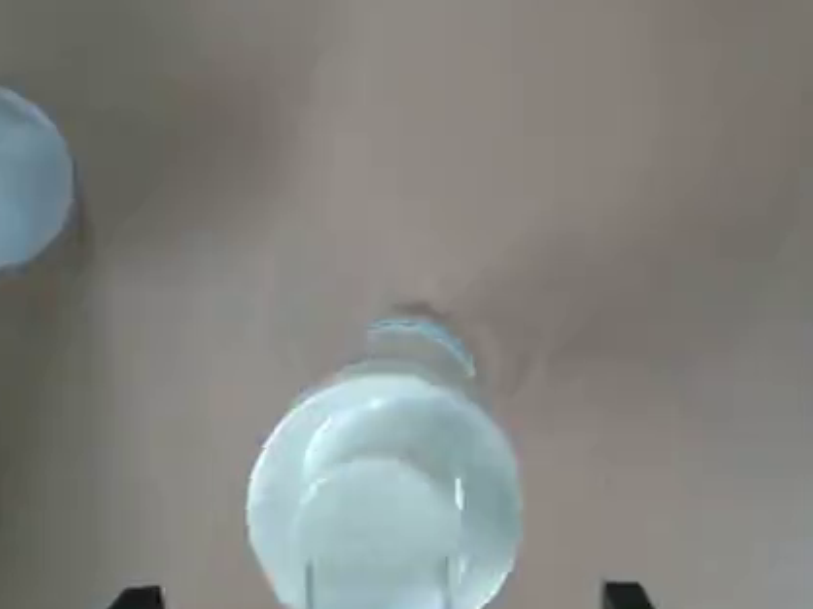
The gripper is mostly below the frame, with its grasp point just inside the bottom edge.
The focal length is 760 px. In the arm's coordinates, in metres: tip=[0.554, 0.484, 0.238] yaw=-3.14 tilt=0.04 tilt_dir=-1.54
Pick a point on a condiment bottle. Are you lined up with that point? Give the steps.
Condiment bottle: pixel (382, 518)
Where the gripper would land: (393, 574)
Offset right in the picture ≈ -0.003 m
Offset up in the picture ≈ 0.013 m
Picture right, in the arm's axes = (cos(yaw), sin(yaw)) = (cos(-3.14), sin(-3.14)) = (-1.000, -0.002)
Picture up, in the arm's axes = (-sin(yaw), cos(yaw)) = (0.002, -1.000)
Move = offset right × picture right + offset up × picture up = -0.003 × (-1.000, -0.002) + 0.013 × (0.002, -1.000) = (0.003, -0.013) m
Goal = tip + move = (0.554, 0.484) + (0.003, -0.013) = (0.557, 0.471) m
Length of the move = √(0.003² + (-0.013)²) = 0.013 m
Lined up (within 0.02 m)? 0.013 < 0.02, so yes
